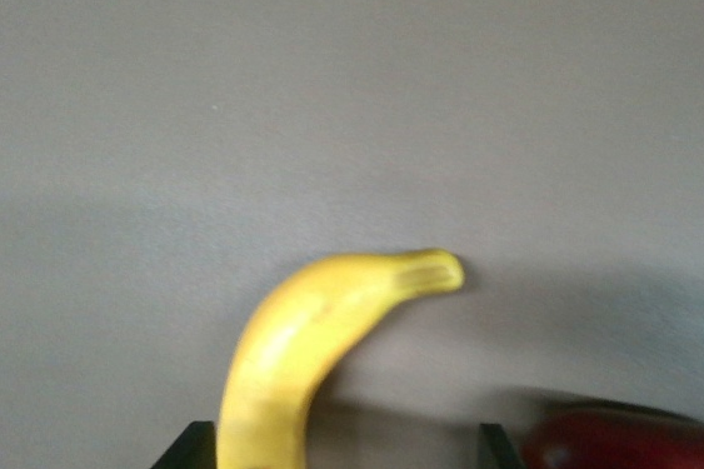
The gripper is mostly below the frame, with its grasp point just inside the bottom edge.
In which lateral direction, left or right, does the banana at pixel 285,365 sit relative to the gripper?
Left.
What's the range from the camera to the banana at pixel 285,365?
18.0 cm.
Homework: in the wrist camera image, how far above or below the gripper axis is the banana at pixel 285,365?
Up 2.5 cm.
